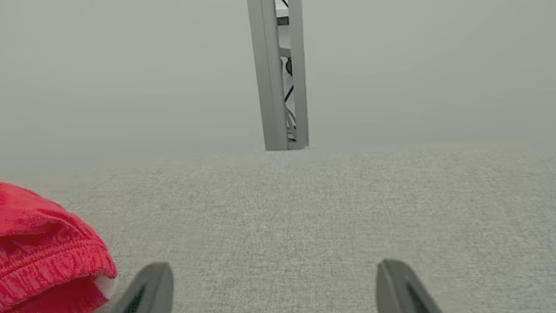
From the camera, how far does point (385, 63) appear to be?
70.7 centimetres

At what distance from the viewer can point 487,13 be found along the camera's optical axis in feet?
2.190

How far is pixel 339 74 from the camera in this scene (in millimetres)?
721

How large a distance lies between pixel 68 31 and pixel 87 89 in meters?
0.081

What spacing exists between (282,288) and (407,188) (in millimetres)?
142

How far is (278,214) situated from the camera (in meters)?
0.336

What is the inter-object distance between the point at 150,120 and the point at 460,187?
1.684ft

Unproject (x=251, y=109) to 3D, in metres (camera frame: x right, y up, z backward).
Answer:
(-0.039, 0.066, -0.742)

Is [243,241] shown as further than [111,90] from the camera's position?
No

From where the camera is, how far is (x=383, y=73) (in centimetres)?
71.2

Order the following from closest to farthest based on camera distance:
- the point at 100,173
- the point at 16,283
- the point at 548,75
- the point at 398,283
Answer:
the point at 398,283 → the point at 16,283 → the point at 100,173 → the point at 548,75

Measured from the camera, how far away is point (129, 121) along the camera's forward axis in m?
0.757

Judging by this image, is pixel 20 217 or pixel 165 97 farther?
pixel 165 97

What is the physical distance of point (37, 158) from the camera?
78.5 centimetres

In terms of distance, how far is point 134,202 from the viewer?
369 mm

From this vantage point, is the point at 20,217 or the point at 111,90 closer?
the point at 20,217

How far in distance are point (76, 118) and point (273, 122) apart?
295mm

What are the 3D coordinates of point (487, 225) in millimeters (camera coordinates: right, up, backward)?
(128, -42, -306)

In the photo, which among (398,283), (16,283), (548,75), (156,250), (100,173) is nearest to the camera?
(398,283)

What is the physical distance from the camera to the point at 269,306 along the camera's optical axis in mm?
251

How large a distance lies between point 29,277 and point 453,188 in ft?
0.903

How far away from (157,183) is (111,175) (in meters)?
0.054

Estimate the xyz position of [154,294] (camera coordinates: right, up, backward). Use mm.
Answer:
(-23, -26, -91)
